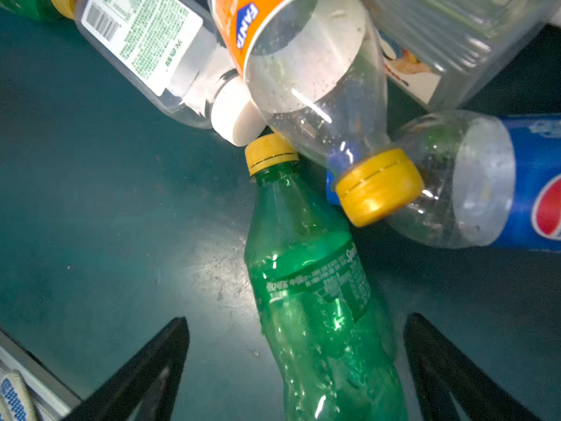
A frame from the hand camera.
What about the green bottle at column 302, row 260, within 11 millimeters of the jaw tips? Write 1 for yes and 0 for no.
Answer: 0
Which way must you shift to be aligned with the Pepsi bottle at column 524, row 185: left or right?
Answer: right
How far must you still advance to be level with the Pepsi bottle at column 524, row 185? Use millimetres. Leave out the unit.
Answer: 14
